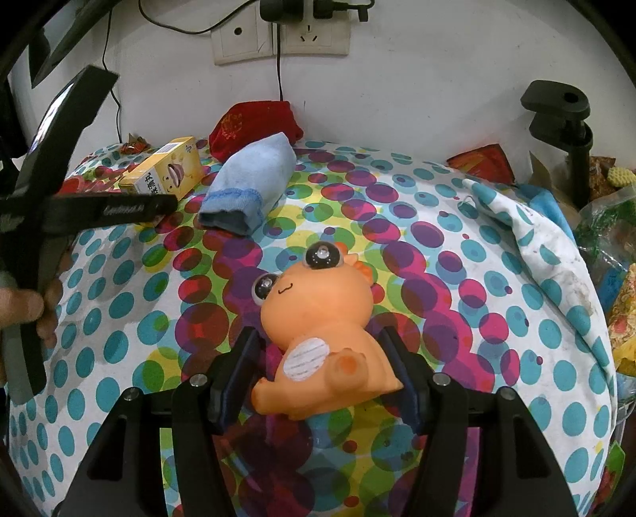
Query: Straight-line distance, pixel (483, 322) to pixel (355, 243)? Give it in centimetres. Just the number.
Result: 10
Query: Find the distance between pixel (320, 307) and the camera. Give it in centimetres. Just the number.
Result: 9
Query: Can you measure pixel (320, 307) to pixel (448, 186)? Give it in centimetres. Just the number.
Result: 21
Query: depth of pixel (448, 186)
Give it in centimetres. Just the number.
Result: 22
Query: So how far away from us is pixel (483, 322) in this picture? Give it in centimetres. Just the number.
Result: 13
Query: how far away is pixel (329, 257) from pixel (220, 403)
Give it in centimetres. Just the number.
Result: 7
